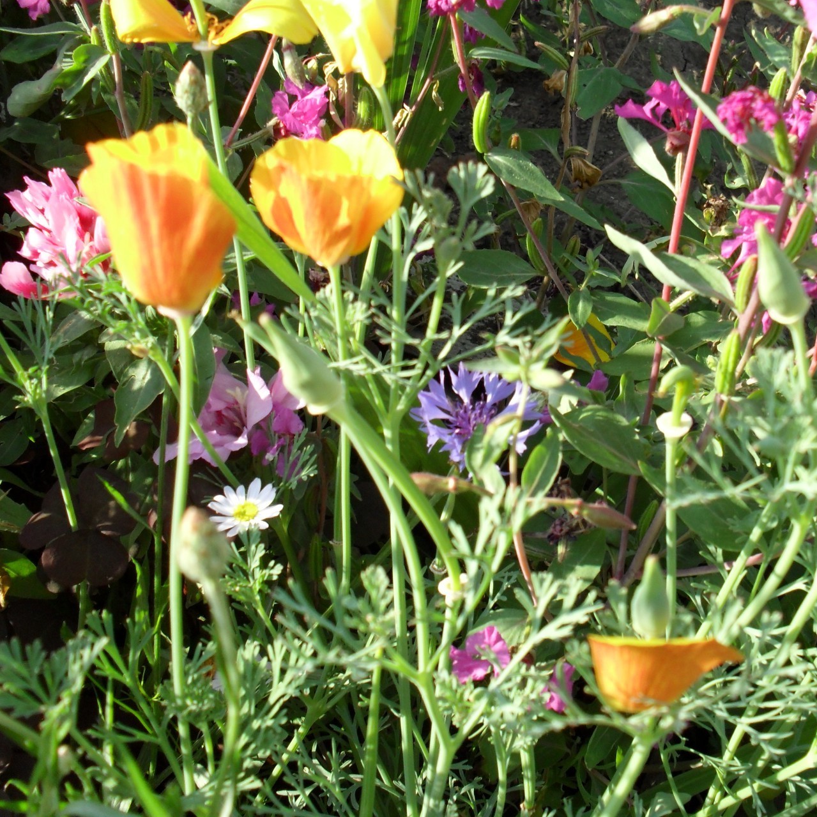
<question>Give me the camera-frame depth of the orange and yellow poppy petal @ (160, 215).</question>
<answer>~286 millimetres</answer>
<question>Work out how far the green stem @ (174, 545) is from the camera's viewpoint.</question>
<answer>~322 millimetres</answer>
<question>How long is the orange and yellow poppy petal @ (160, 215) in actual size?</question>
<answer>~42 millimetres</answer>
